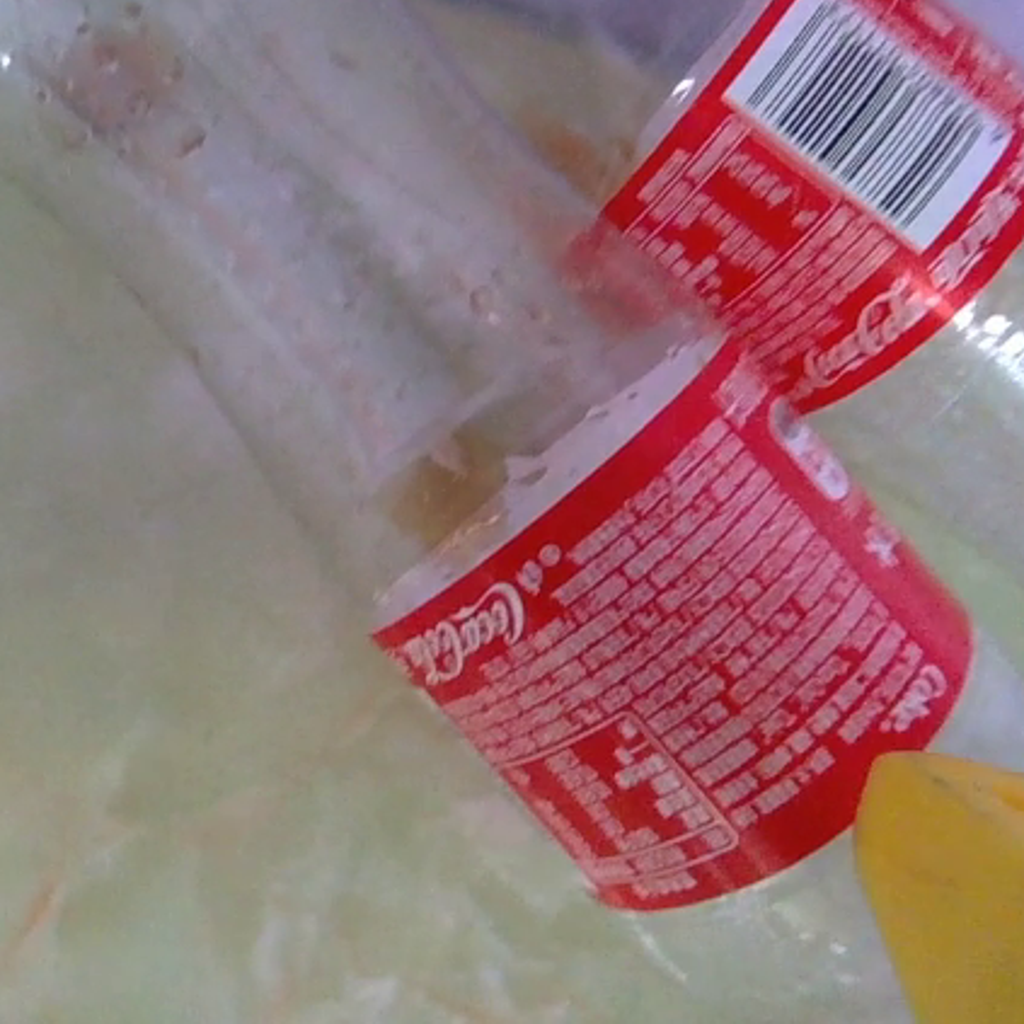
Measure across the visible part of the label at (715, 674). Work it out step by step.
Physical size ≈ 4.5 cm
Edges: (561, 497), (846, 826)
Size in the image = √((846 - 561)² + (826 - 497)²) = 435 px
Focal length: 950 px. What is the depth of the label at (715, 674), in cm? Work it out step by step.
Distance = focal length · physical size / size in the image = 950 · 4.5 / 435 = 9.8 cm
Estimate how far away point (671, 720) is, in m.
0.097
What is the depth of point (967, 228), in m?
0.123
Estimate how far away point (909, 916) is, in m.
0.082
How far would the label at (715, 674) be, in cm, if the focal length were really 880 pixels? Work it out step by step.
Distance = focal length · physical size / size in the image = 880 · 4.5 / 435 = 9.1 cm
